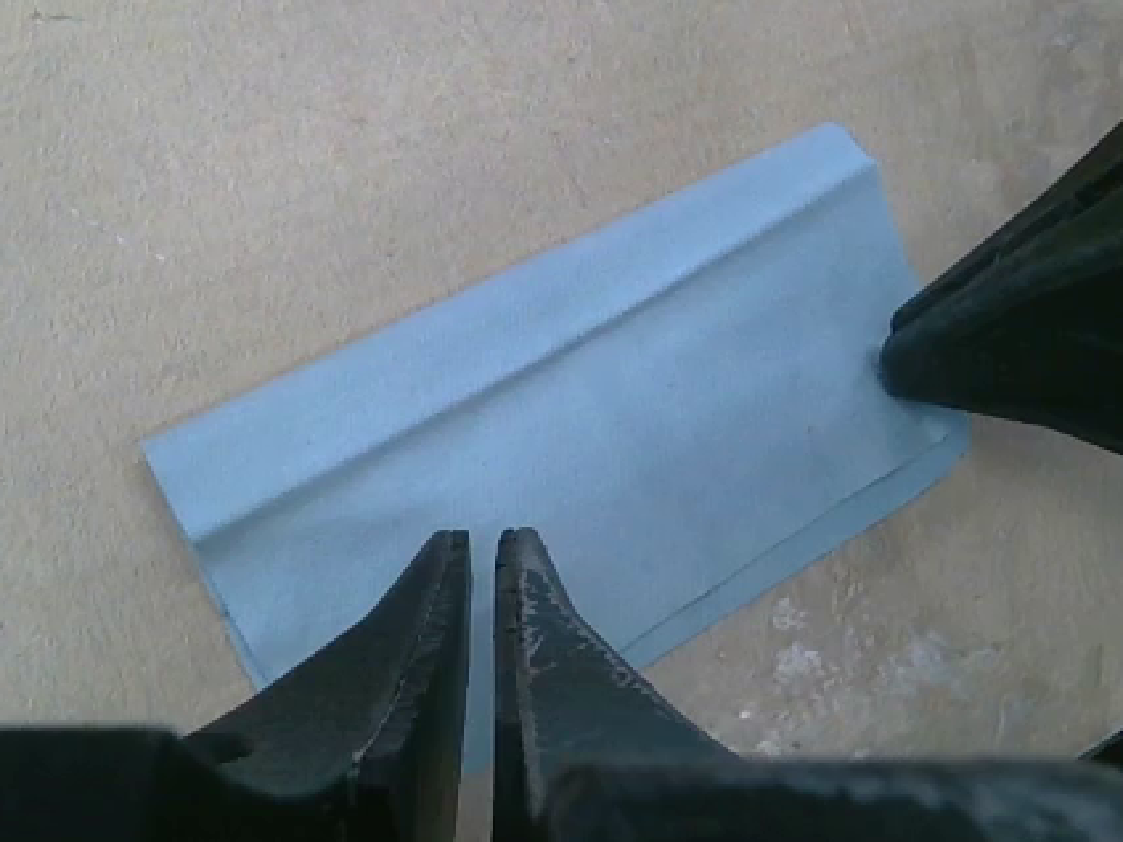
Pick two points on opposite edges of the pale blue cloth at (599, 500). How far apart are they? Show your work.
Actual size ≈ 6.8 cm
Endpoints: (494, 278), (669, 646)
Size in pixels = √((669 - 494)² + (646 - 278)²) = 407 px
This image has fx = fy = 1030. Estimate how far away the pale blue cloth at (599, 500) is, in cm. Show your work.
Depth = focal length · actual size / size in pixels = 1030 · 6.8 / 407 = 17.2 cm
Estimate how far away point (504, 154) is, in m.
0.18
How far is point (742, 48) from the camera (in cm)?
20.1
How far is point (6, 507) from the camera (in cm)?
15.0
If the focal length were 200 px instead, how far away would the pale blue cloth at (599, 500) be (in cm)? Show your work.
Depth = focal length · actual size / size in pixels = 200 · 6.8 / 407 = 3.3 cm
